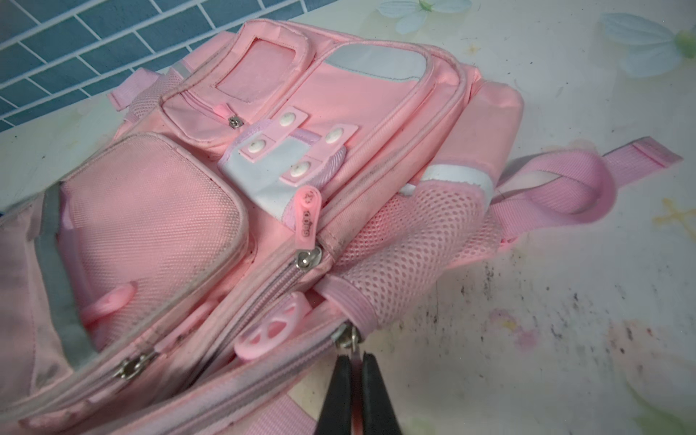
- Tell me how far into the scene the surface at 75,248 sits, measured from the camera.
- 0.160m
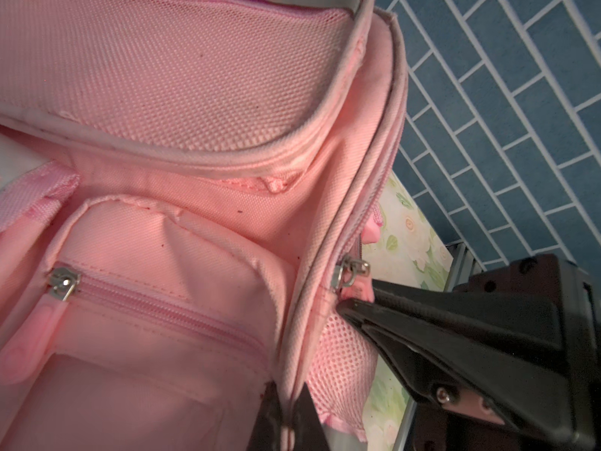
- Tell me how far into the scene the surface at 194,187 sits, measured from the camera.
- 0.101m
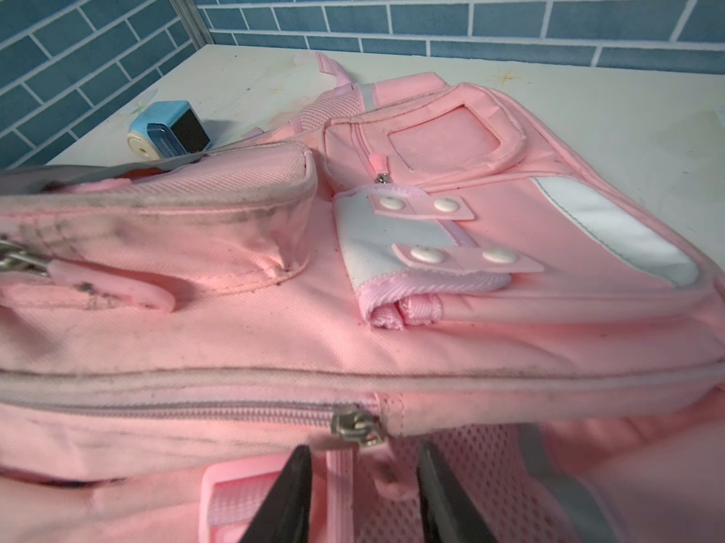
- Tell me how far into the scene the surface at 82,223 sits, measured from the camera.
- 0.092m
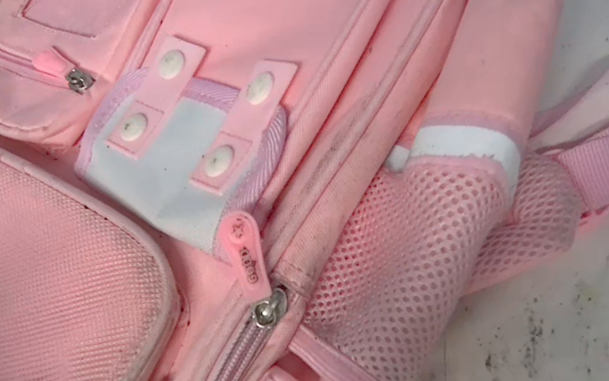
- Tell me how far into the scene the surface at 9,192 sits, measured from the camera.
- 0.224m
